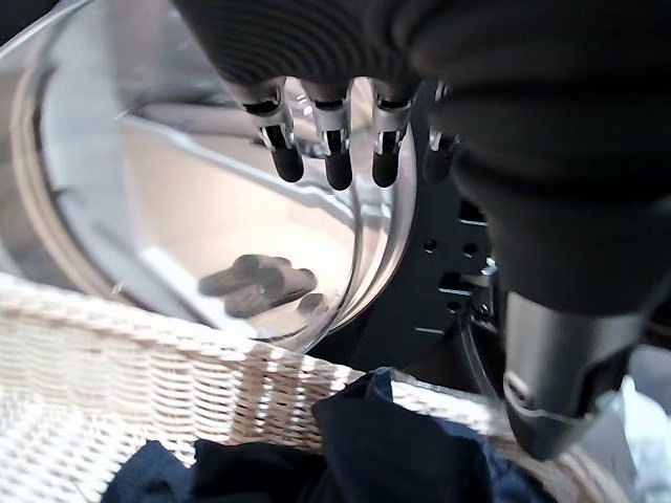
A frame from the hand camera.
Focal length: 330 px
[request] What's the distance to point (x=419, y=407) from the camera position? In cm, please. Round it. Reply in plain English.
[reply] Point (x=419, y=407) is at a depth of 17 cm.
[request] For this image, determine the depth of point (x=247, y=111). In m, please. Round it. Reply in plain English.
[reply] The camera sees point (x=247, y=111) at a depth of 0.12 m.
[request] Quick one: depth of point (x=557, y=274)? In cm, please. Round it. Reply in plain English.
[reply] From the lens, point (x=557, y=274) is about 6 cm away.
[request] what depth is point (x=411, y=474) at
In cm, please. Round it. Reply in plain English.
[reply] From the lens, point (x=411, y=474) is about 12 cm away.
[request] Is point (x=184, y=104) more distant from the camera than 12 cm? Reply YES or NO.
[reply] YES
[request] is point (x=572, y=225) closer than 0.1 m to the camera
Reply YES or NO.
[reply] YES
